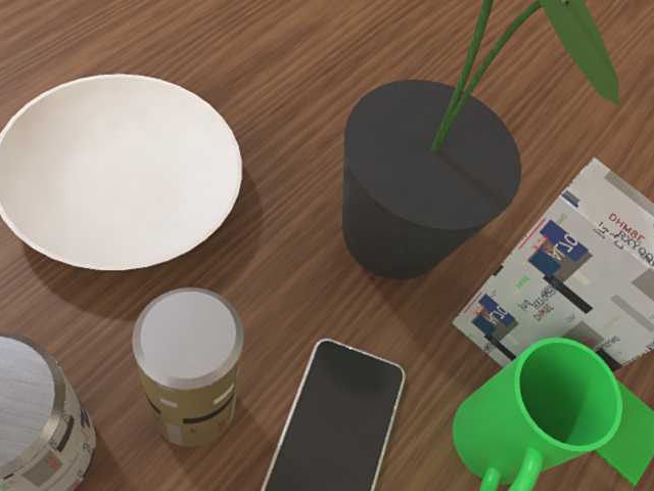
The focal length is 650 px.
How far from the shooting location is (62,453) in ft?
1.13

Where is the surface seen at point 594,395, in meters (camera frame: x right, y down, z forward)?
(0.164, 0.092, 0.391)

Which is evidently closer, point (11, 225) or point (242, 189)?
point (11, 225)

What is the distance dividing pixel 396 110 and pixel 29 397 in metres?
0.28

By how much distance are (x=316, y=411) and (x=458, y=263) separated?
6.76 inches

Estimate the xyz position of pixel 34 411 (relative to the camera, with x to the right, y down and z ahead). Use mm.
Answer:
(-138, 79, 317)

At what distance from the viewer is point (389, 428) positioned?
1.452ft

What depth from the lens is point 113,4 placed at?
0.60 m

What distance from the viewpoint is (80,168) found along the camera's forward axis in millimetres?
507

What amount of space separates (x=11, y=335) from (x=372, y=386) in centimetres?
23.0

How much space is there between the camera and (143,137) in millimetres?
528

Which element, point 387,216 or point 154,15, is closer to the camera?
point 387,216

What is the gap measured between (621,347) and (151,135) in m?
0.38

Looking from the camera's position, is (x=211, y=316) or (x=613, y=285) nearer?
(x=211, y=316)

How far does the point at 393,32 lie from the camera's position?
25.25 inches

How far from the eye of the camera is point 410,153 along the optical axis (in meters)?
0.43

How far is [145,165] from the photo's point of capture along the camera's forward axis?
51.7cm
